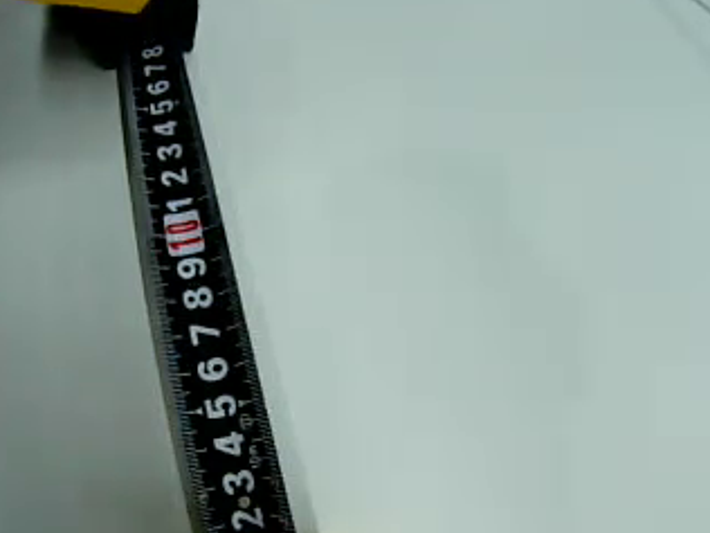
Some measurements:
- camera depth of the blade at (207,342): 11.5 centimeters
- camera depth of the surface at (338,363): 13.7 centimeters
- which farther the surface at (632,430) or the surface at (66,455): the surface at (632,430)
